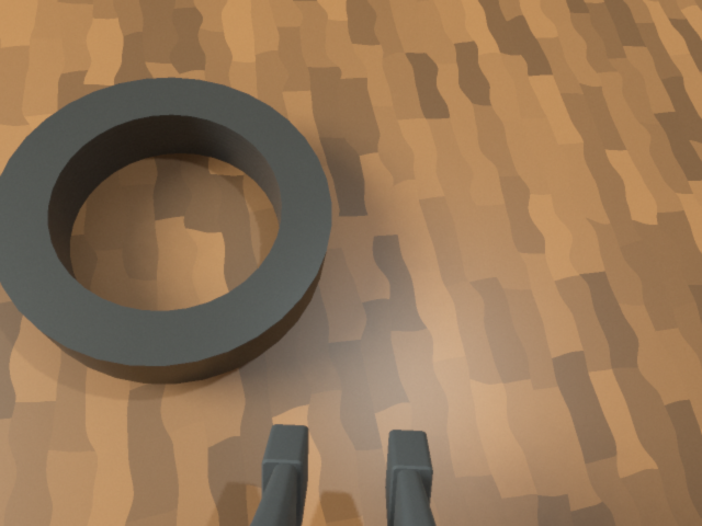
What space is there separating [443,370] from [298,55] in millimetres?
155

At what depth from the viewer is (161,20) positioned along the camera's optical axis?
0.258m

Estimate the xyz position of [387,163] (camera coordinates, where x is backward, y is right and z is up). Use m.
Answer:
(-0.243, 0.016, 0.042)

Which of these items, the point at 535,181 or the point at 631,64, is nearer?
the point at 535,181

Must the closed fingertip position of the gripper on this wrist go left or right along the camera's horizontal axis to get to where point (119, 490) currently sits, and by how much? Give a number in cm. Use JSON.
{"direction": "left", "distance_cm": 7.1}

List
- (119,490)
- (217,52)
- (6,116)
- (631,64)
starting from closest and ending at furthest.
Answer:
(119,490)
(6,116)
(217,52)
(631,64)

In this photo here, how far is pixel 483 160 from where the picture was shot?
25.0 cm

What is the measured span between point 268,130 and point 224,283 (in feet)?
0.192

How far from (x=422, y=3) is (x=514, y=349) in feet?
0.585

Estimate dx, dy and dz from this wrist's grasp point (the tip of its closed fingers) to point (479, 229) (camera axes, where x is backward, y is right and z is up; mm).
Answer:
(-83, 54, 66)

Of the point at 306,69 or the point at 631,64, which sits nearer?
the point at 306,69

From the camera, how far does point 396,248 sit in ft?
0.743

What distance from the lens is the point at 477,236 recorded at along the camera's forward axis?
9.21 inches

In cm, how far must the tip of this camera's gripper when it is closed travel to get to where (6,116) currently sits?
19.0

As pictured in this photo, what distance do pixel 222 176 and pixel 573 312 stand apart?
14.9cm

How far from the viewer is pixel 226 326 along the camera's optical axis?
0.588 feet

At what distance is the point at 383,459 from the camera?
192 mm

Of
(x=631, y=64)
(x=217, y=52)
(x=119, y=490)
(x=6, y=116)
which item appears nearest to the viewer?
(x=119, y=490)

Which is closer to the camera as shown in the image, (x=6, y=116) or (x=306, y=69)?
(x=6, y=116)

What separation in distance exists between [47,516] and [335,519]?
87mm

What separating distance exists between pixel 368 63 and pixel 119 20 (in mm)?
113

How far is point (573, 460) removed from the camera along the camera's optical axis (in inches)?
7.90

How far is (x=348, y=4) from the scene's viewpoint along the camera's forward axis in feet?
0.914

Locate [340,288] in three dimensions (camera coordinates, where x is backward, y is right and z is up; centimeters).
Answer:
(-21.6, -0.4, -1.0)

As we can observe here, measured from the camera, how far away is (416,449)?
14.1 cm

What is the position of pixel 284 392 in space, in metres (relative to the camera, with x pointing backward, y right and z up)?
(-0.197, -0.023, -0.045)
